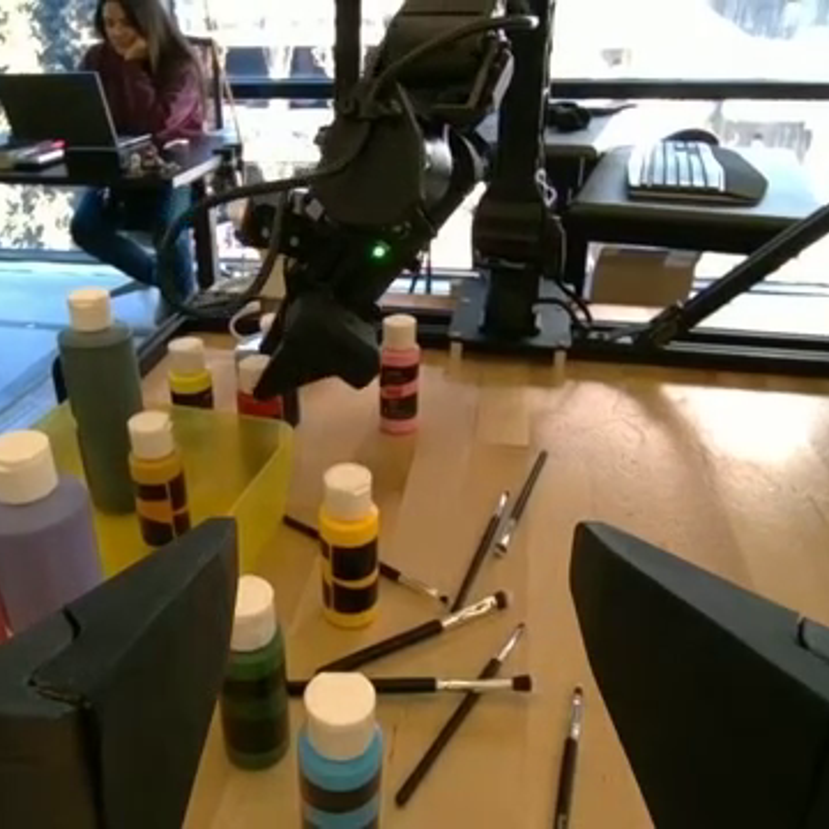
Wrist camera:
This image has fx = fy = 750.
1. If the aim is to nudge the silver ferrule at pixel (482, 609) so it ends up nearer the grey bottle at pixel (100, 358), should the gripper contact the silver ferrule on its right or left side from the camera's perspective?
right
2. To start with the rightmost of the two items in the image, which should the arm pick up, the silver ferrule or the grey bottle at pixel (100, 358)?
the silver ferrule
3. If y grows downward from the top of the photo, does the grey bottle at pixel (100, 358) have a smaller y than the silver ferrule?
yes
